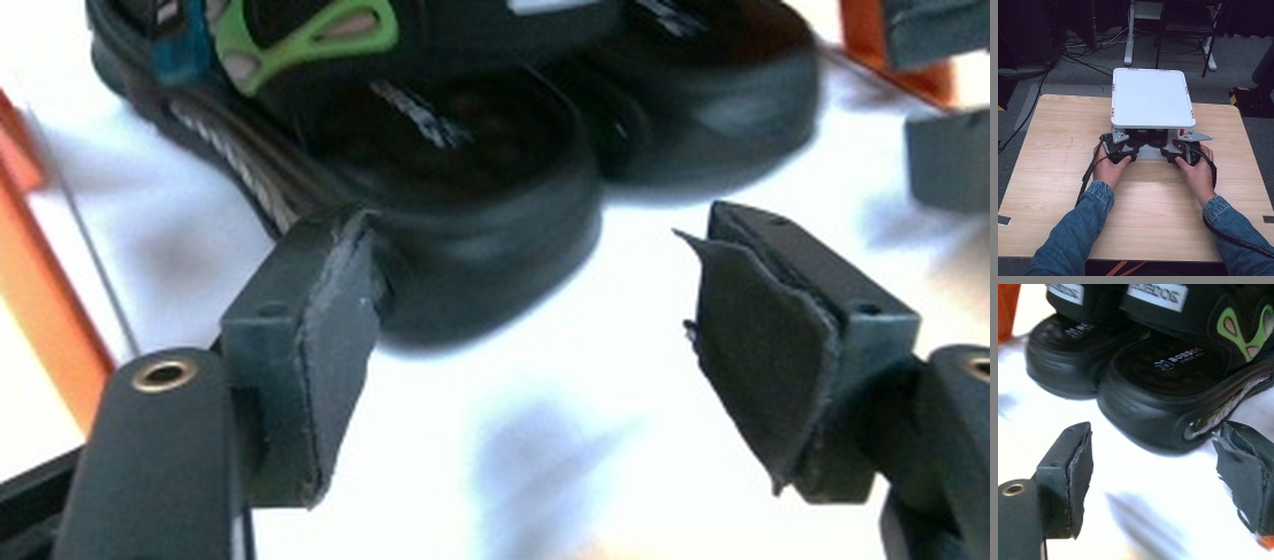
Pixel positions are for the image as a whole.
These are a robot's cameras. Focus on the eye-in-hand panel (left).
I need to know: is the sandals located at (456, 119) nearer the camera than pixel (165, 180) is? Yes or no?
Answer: yes
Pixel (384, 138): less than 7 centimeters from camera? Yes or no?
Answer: no
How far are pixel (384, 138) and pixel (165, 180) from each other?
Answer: ~7.1 centimeters
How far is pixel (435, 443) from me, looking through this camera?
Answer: ~13.2 centimeters
